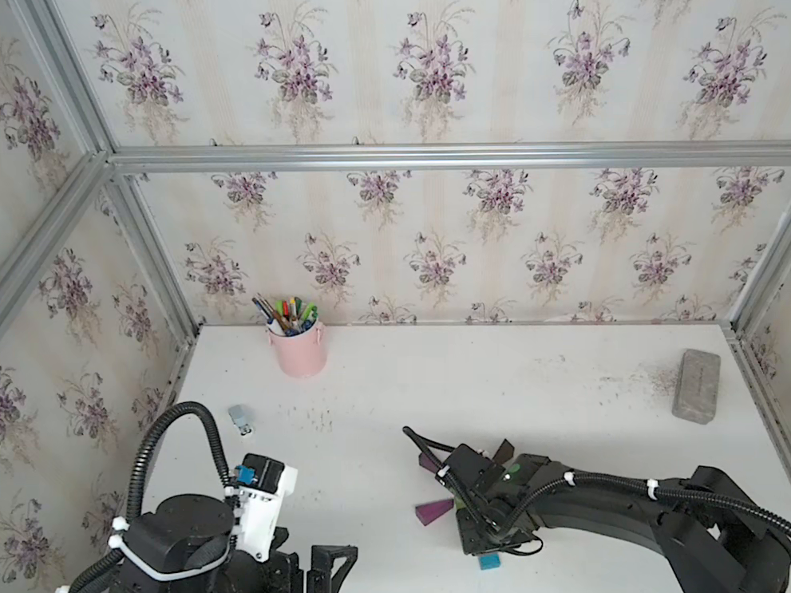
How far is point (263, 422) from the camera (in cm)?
106.7
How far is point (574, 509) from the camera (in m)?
0.599
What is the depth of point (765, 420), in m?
1.105
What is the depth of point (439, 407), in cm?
108.8
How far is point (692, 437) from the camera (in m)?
1.060
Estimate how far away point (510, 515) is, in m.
0.662
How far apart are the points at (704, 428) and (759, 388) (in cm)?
21.3
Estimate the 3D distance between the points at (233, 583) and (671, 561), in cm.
37.6
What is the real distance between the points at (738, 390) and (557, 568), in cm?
52.6
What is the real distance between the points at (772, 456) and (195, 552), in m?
0.975
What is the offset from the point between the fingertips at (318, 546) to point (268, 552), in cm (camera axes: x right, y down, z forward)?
-2.2, -2.3, -10.3
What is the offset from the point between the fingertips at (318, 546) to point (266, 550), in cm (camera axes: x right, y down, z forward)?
-2.3, -2.5, -10.3
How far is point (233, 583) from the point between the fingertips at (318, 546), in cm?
13.8
